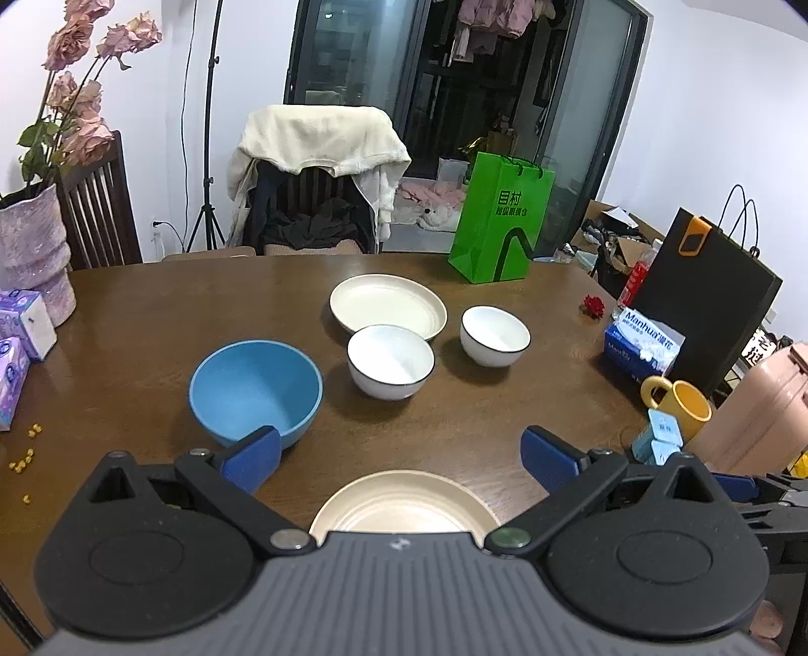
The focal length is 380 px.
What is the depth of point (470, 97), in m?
3.500
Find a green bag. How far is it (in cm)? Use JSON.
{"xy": [509, 192], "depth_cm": 72.5}
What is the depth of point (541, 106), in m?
3.295
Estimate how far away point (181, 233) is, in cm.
169.1
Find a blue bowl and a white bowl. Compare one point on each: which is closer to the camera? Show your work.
Blue bowl: pixel (248, 386), depth ≈ 45.9 cm
White bowl: pixel (391, 361), depth ≈ 55.5 cm
Compare the depths: 45.9 < 55.5
Closer to the camera: blue bowl
